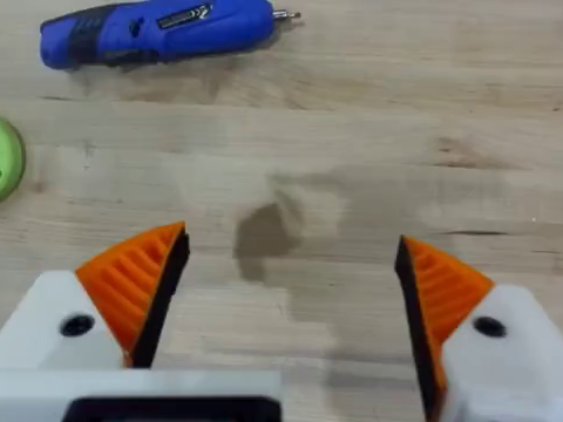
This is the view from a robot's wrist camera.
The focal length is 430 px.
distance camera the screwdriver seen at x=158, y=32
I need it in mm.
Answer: Estimated at 355 millimetres.
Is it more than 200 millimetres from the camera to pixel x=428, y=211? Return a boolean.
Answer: True
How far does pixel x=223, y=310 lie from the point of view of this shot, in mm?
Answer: 395 millimetres, roughly.
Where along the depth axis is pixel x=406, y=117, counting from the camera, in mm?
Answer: I'd say 391 millimetres.
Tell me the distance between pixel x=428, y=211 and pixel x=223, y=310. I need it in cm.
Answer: It comes to 20.8 centimetres.
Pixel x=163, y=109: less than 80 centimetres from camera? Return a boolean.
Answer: True
